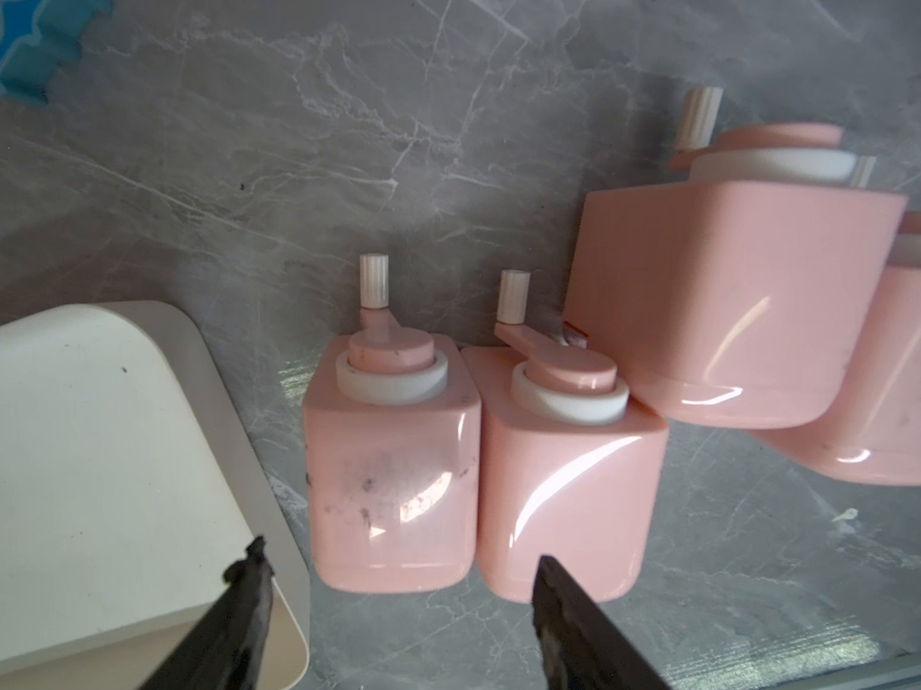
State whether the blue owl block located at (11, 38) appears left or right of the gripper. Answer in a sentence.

For alignment with the blue owl block located at (11, 38), the direction of travel is left.

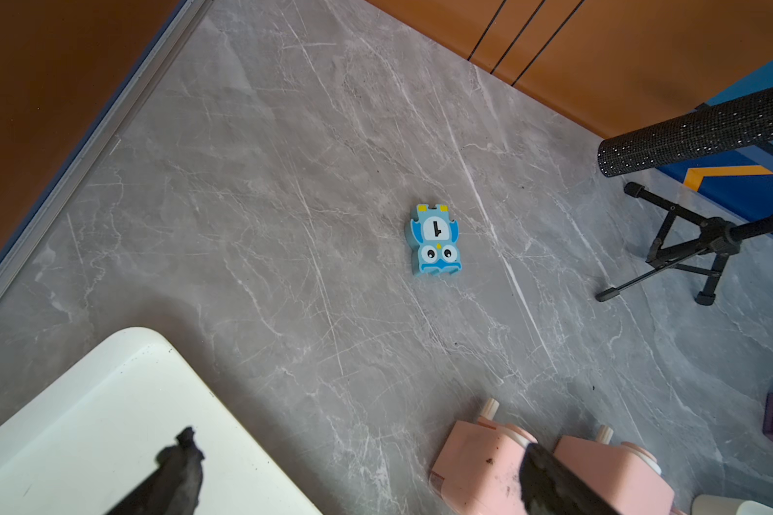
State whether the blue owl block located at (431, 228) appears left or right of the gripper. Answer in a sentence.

For alignment with the blue owl block located at (431, 228), the direction of travel is right.

